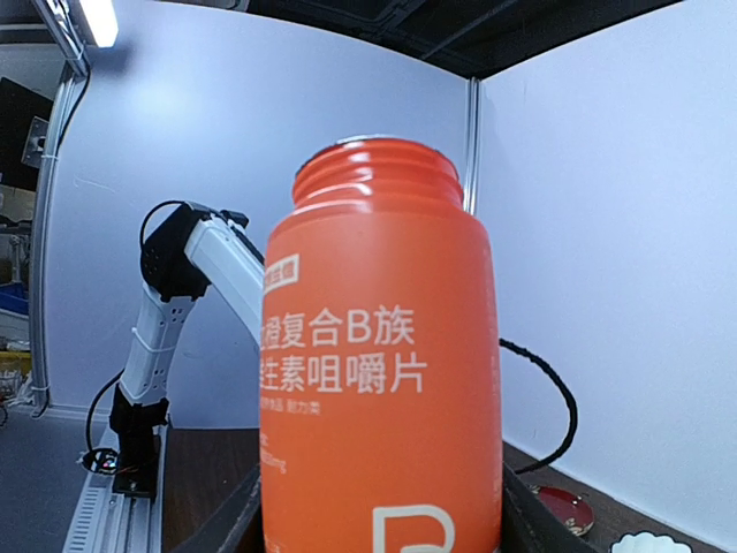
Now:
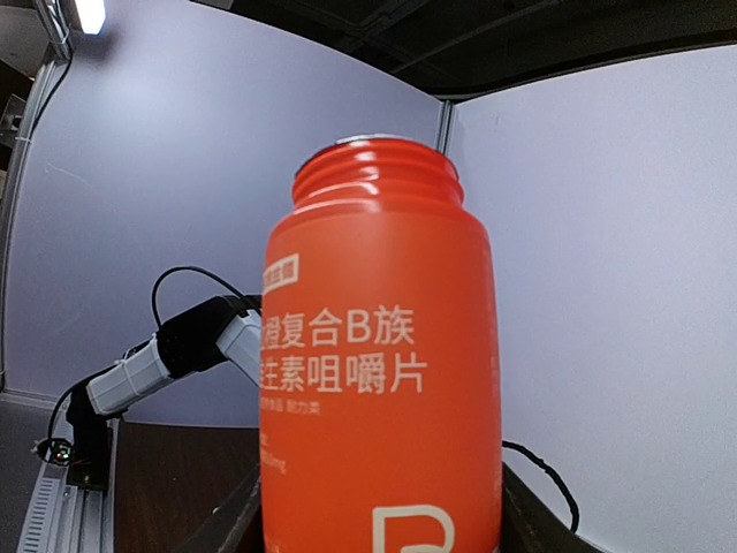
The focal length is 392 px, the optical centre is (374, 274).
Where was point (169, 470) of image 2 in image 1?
[219, 473]
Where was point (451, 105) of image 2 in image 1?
[478, 81]
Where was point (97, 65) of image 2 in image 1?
[115, 77]
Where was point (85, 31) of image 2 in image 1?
[100, 45]
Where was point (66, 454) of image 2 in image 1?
[112, 463]
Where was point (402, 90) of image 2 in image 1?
[425, 71]
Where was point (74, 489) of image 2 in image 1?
[120, 497]
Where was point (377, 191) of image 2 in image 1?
moved
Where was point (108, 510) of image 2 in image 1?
[156, 517]
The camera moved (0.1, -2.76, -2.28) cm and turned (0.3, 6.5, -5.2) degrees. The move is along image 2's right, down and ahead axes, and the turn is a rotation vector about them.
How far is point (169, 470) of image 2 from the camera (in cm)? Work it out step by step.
In image 1: (219, 473)
Lens distortion: too large to triangulate
Estimated depth ≈ 54.8 cm
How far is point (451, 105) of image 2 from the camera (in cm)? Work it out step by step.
In image 1: (478, 81)
Lens distortion: too large to triangulate
Estimated depth ≈ 106.7 cm
